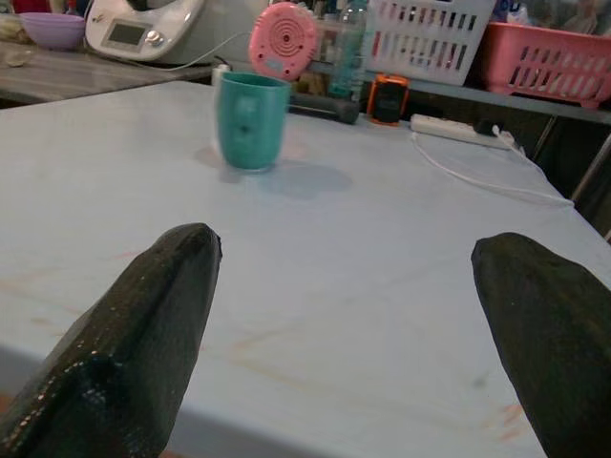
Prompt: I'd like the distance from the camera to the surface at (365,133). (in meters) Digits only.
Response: 0.666

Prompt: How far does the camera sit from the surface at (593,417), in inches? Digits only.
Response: 2.4

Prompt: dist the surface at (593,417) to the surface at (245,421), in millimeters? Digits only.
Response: 142

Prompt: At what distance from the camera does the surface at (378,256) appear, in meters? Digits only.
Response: 0.309

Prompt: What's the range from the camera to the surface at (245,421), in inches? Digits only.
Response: 6.7

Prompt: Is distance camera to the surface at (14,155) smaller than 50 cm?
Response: yes

